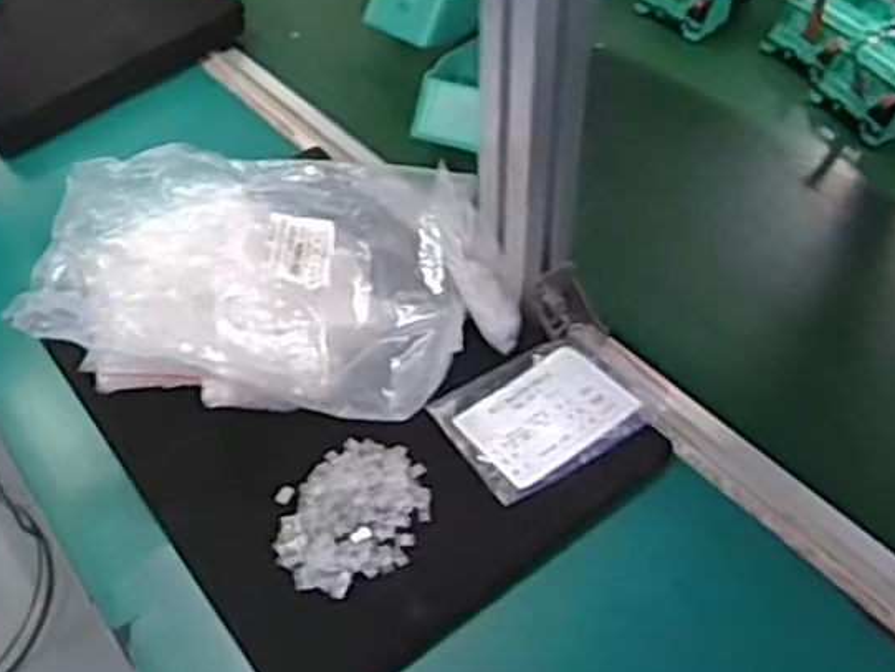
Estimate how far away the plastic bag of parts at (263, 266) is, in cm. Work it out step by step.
Opposite edges: (32, 272), (519, 321)
Actual size ~ 30.4 cm
Apparent size = sqrt((519 - 32)**2 + (321 - 272)**2) = 489 px
Focal length ~ 1010 px
Depth = focal length * actual size / apparent size = 1010 * 30.4 / 489 = 62.8 cm
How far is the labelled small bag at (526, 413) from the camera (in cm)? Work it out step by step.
Opposite edges: (464, 459), (615, 374)
Actual size ~ 9.9 cm
Apparent size = sqrt((615 - 464)**2 + (459 - 374)**2) = 173 px
Depth = focal length * actual size / apparent size = 1010 * 9.9 / 173 = 57.8 cm
